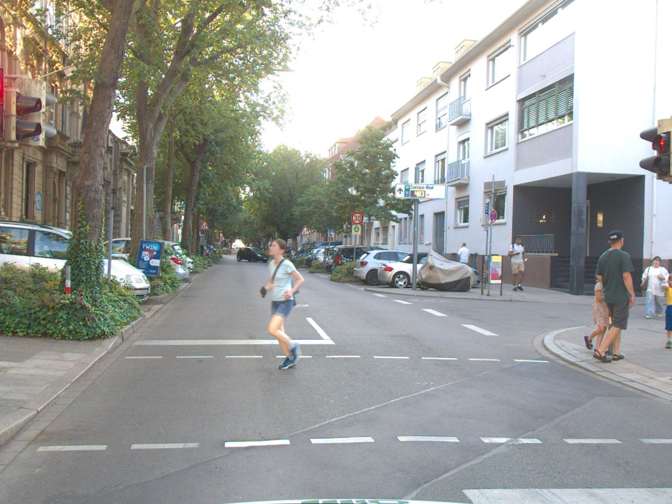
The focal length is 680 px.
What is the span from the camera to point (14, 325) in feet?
31.9

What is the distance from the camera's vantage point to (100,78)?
10870 mm

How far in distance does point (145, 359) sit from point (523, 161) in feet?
73.6

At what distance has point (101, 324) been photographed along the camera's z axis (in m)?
10.0

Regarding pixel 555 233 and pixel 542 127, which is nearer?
pixel 542 127

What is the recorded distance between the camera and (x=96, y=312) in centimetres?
1009

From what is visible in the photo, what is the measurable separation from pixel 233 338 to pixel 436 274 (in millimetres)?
13973

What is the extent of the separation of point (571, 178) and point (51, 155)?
71.2ft

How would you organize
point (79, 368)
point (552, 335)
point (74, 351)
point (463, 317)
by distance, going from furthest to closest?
1. point (463, 317)
2. point (552, 335)
3. point (74, 351)
4. point (79, 368)

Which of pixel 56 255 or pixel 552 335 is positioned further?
pixel 56 255

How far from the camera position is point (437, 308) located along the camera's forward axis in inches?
643

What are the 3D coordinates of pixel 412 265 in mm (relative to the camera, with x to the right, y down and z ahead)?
(2913, 475, 26066)

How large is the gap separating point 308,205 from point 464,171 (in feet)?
65.8

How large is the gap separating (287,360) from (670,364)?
525cm

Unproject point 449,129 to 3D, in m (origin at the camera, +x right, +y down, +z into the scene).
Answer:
(6.29, -6.47, 37.65)

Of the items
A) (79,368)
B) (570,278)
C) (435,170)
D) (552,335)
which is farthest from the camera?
(435,170)

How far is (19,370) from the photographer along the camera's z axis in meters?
7.51

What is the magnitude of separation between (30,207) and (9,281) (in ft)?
61.1

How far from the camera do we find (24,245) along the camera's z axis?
13684 mm

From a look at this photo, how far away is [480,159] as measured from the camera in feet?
107

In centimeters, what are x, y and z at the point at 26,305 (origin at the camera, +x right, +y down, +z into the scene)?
(-463, 76, 1005)

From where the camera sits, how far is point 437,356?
31.1 ft

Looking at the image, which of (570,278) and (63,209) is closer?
(570,278)
